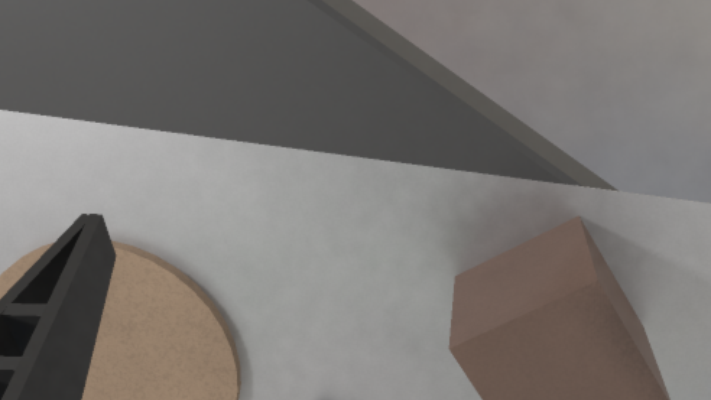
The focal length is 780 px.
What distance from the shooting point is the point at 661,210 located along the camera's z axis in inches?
8.68

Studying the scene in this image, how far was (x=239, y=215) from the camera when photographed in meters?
0.242

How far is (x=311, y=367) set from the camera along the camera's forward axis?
25.8 cm

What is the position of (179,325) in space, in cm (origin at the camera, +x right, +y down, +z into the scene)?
(-5.7, 4.1, 25.5)

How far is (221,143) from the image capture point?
234 mm

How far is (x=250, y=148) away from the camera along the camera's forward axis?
23.3 cm

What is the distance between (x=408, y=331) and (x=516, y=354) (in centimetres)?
5.5

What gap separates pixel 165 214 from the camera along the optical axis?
0.806 feet

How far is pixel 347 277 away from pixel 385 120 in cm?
5.2

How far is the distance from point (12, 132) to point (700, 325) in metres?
0.217

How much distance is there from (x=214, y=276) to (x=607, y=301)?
12.3cm

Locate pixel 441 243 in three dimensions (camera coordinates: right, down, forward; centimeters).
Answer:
(2.6, 1.3, 23.5)

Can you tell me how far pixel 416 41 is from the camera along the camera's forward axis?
99.8cm

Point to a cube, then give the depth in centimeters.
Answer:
(555,342), 19.5 centimeters

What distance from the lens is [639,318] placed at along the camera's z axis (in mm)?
233

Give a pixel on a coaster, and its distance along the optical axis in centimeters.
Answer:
(151, 358), 26.2 centimeters
